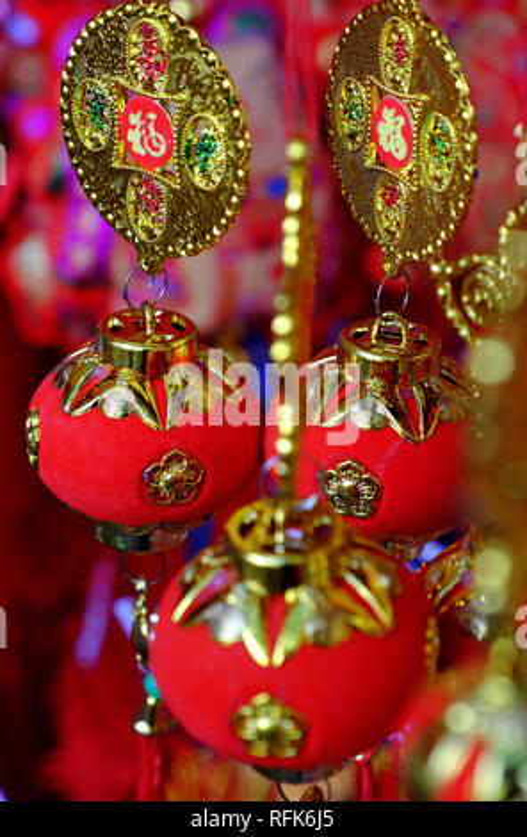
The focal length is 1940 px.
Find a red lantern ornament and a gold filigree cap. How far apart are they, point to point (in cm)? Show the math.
Red lantern ornament: pixel (291, 643), depth ≈ 33.6 cm
Gold filigree cap: pixel (294, 572), depth ≈ 33.5 cm
Offset in the image plane ≈ 1.2 cm
Depth offset = 33.6 − 33.5 = 0.1 cm
Total distance = √(offset in the image plane² + depth offset²) = √(1.2² + 0.1²) = 1.2 cm
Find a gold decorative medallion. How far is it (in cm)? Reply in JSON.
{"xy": [269, 729], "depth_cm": 34.1}
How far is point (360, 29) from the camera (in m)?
0.387
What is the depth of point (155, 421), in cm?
42.7
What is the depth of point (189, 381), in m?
0.433
